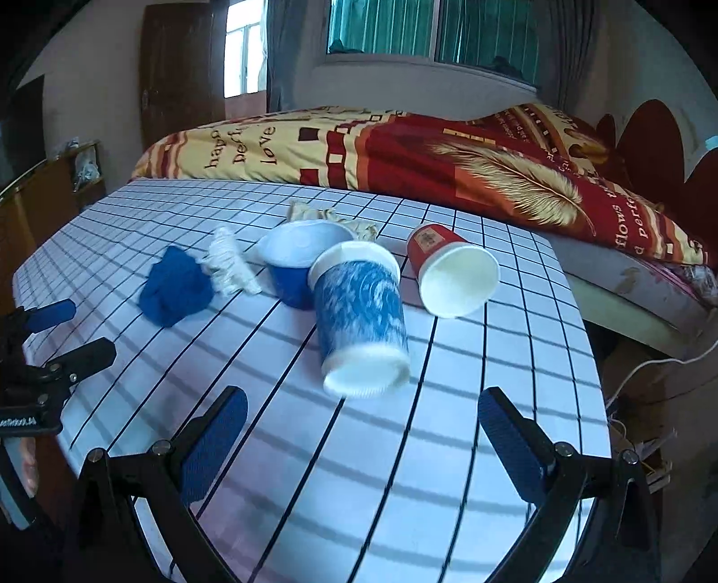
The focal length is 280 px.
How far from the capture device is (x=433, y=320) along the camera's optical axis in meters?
0.229

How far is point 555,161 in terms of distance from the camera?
1.988ft

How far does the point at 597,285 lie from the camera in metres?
0.431

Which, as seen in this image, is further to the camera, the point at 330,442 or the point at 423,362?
the point at 423,362

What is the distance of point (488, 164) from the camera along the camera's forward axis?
15.96 inches

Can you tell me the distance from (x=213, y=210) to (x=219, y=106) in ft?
8.355

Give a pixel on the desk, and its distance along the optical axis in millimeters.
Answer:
(448, 449), 147 millimeters

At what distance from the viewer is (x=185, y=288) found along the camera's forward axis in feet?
0.662

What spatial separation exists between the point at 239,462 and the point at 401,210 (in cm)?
38.5

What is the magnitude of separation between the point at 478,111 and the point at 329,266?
1.845 m

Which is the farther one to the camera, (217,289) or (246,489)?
(217,289)

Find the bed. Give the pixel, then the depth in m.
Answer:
(448, 152), 0.424 m

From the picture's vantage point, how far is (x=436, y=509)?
0.390ft

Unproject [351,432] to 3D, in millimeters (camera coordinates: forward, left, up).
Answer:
(155, 6, -75)

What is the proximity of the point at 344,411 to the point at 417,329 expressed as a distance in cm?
9.2

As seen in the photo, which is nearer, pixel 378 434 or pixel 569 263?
pixel 378 434

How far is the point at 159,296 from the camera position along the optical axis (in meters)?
0.199

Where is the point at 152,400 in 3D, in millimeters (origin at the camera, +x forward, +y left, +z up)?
(154, 157, -68)

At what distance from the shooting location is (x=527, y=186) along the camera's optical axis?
385 millimetres
